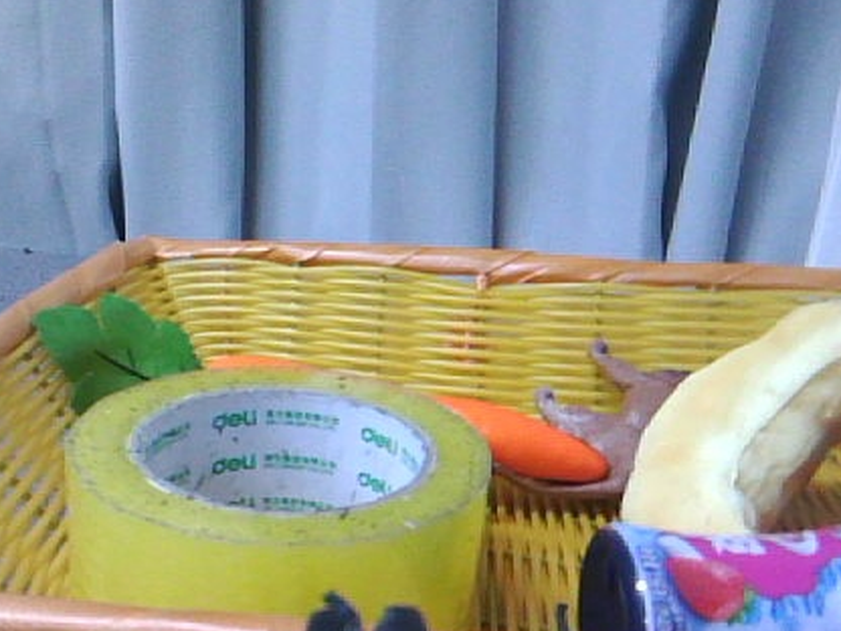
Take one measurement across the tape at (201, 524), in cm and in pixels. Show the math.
Real span ≈ 10.1 cm
Edges: (68, 475), (485, 509)
Span in pixels = √((485 − 68)² + (509 − 475)²) = 418 px
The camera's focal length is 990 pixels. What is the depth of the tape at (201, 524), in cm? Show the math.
Depth = focal length × real span / span in pixels = 990 × 10.1 / 418 = 23.9 cm
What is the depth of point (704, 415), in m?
0.317
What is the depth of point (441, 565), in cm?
23.3
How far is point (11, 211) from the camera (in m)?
0.644
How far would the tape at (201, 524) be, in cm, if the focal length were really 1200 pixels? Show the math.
Depth = focal length × real span / span in pixels = 1200 × 10.1 / 418 = 29.0 cm
